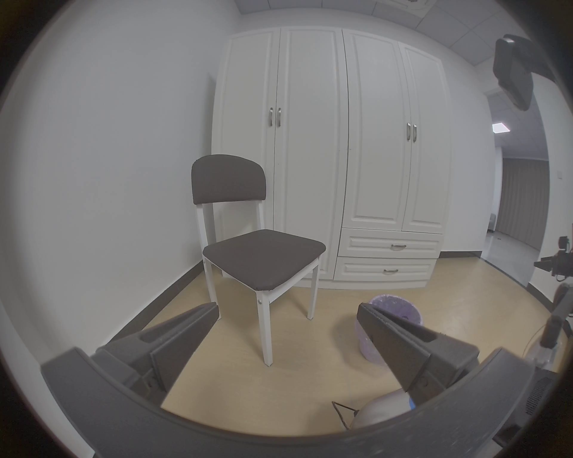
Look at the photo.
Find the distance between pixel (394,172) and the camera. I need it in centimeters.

approx. 74.3 centimeters

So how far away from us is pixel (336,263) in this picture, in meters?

approx. 0.945 meters

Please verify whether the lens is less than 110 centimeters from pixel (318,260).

yes

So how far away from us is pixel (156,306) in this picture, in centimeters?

approx. 66.5 centimeters

